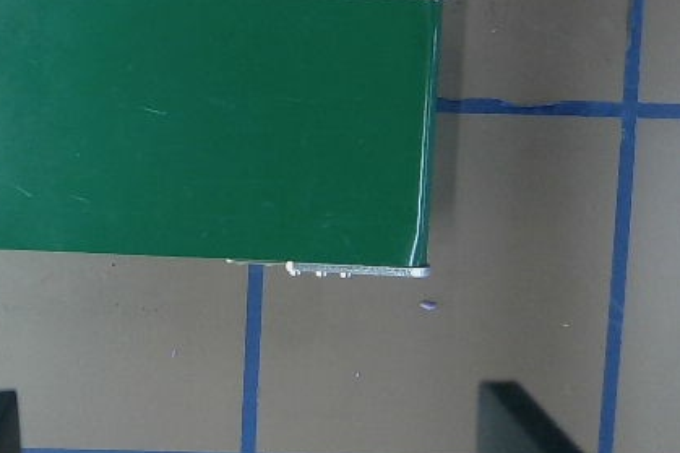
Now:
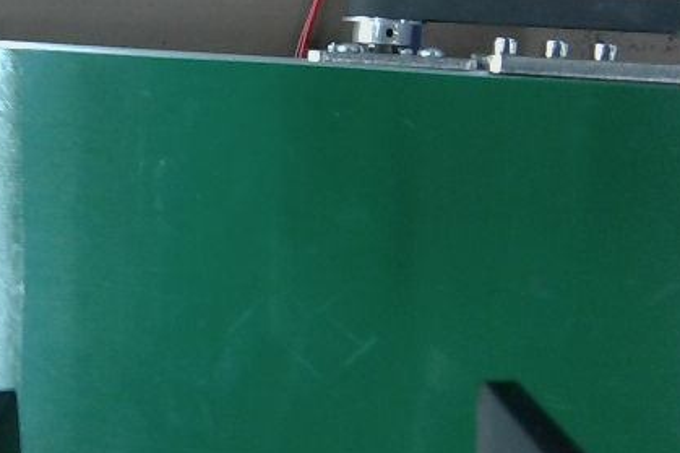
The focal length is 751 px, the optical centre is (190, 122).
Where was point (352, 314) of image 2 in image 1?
[235, 128]
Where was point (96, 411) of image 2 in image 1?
[90, 196]
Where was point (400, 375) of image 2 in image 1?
[262, 161]
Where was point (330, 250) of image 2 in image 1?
[222, 93]
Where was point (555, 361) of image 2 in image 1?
[344, 148]
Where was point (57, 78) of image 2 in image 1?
[65, 0]
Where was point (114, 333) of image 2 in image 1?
[100, 148]
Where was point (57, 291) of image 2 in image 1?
[66, 125]
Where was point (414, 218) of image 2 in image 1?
[266, 72]
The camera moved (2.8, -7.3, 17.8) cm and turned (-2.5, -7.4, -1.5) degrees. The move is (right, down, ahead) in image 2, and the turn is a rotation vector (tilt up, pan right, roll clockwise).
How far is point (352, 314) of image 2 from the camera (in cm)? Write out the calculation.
In image 1: (235, 128)
Lens distortion: small
Corrected for the turn = (235, 128) rotated by (2.5, 7.4, 1.5) degrees = (334, 97)
Parallax in y = 97 − 314 = -217 px
Pixels from centre = 97 − 122 = -25 px
Depth = (focal length × move down − pixels from centre × move ahead) ÷ parallax = (751 × (-7.3) − (-25) × 17.8) ÷ (-217) = (-5482.3 − (-445)) ÷ (-217) = -5037.3 ÷ (-217) = 23.2 cm
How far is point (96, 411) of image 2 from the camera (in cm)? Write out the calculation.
In image 1: (90, 196)
Lens distortion: small
Corrected for the turn = (90, 196) rotated by (2.5, 7.4, 1.5) degrees = (186, 161)
Parallax in y = 161 − 411 = -250 px
Pixels from centre = 161 − 122 = 39 px
Depth = (focal length × move down − pixels from centre × move ahead) ÷ parallax = (751 × (-7.3) − 39 × 17.8) ÷ (-250) = (-5482.3 − 694.2) ÷ (-250) = -6176.5 ÷ (-250) = 24.7 cm
